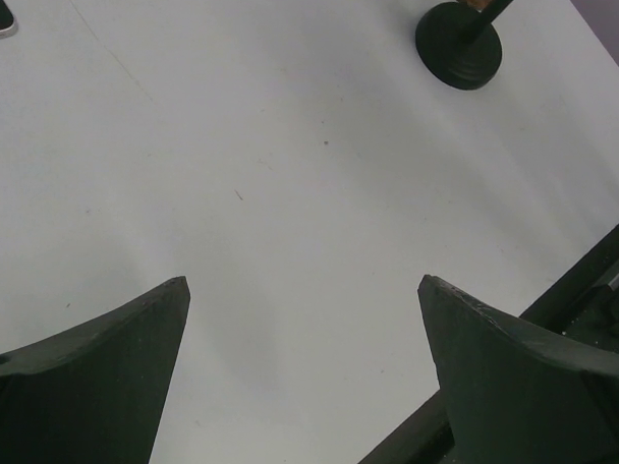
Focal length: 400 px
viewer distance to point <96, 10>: 35.2 centimeters
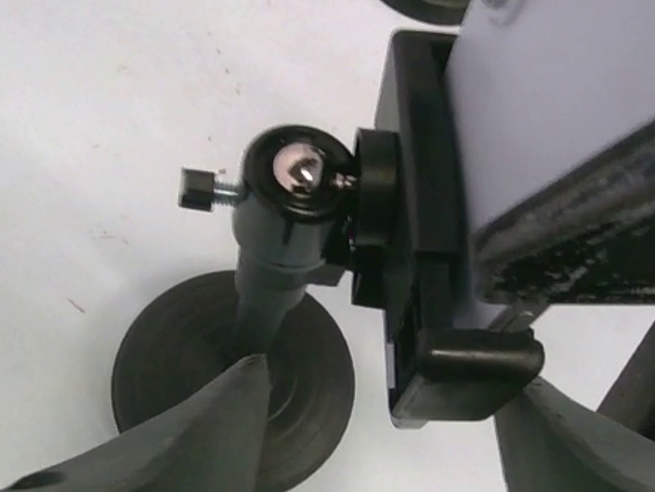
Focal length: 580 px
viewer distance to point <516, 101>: 10.0 centimeters
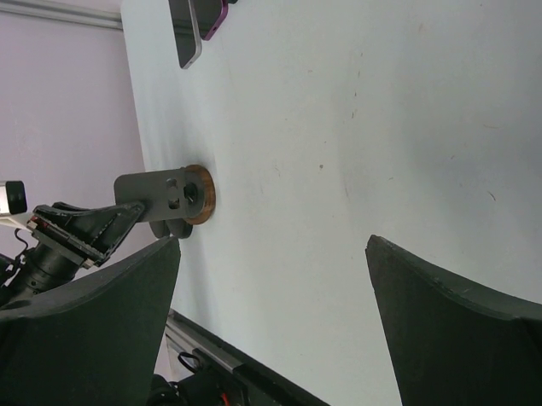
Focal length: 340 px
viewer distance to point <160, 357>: 82.3 centimeters
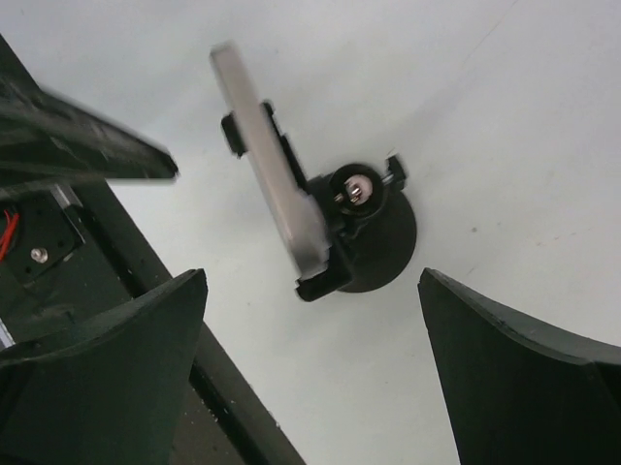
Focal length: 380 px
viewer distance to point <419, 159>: 35.3 centimeters
